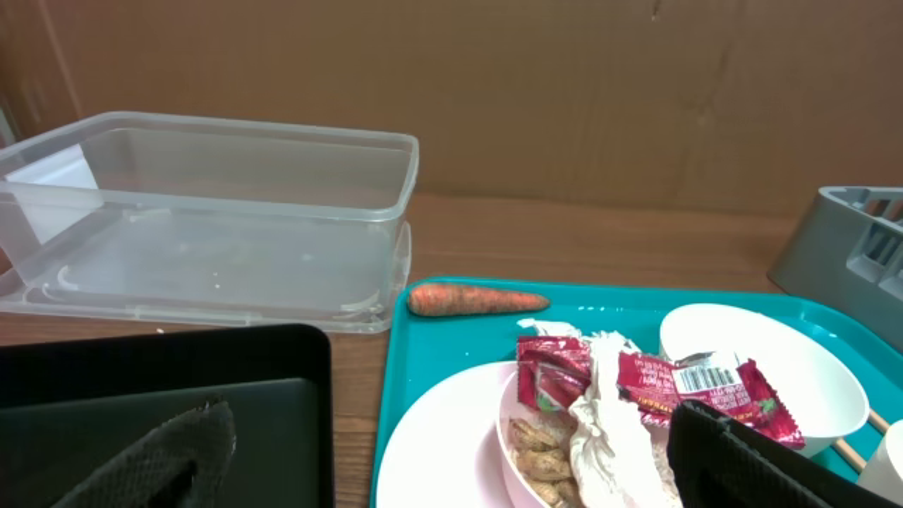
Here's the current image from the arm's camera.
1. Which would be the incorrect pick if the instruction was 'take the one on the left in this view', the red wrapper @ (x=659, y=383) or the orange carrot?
the red wrapper
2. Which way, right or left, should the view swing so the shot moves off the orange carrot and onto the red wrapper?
right
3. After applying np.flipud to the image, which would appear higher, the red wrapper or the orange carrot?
the red wrapper
